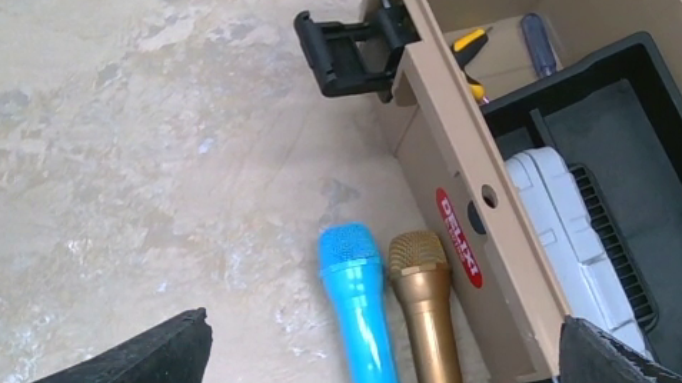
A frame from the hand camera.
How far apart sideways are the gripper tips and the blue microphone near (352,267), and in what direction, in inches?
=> For the blue microphone near (352,267): 1.5 inches to the left.
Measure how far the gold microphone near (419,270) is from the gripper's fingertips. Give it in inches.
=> 12.2 inches away.
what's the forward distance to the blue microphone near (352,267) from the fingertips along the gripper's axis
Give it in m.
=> 0.191 meters ahead.
